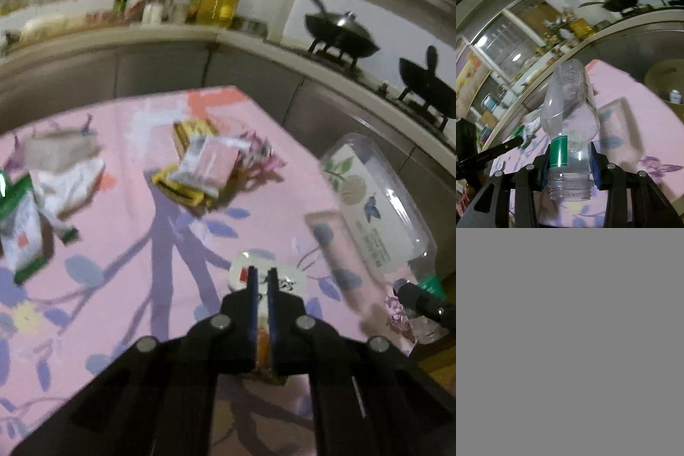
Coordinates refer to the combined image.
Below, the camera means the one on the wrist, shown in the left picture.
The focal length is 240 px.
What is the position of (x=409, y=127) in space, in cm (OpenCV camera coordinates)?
(44.3, -25.3, 41.9)

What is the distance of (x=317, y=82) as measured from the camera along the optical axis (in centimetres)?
54.2

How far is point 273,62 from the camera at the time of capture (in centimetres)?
59.2

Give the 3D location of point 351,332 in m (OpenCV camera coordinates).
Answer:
(0.126, 0.112, 0.206)

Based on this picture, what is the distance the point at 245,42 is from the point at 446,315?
0.842 m

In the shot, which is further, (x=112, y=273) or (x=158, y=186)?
(x=158, y=186)

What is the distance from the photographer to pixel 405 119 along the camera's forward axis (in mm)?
417

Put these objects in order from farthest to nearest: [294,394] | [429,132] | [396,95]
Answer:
[396,95], [429,132], [294,394]

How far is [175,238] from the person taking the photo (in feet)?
0.752

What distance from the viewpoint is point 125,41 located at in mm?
457

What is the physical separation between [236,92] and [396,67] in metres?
0.854

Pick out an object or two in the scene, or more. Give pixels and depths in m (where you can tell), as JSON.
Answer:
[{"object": "pink tablecloth", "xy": [123, 285], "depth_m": 0.188}, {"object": "pink packet", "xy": [199, 166], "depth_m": 0.228}, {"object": "white snack packet", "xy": [288, 279], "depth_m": 0.229}, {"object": "green-white packet", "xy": [23, 239]}]

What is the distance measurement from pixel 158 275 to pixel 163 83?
73.3cm

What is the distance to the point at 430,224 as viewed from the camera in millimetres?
497

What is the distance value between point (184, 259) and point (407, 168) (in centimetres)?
60.9

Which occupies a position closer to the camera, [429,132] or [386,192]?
[386,192]

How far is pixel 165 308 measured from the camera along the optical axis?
186 mm

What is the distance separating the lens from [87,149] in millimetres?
244
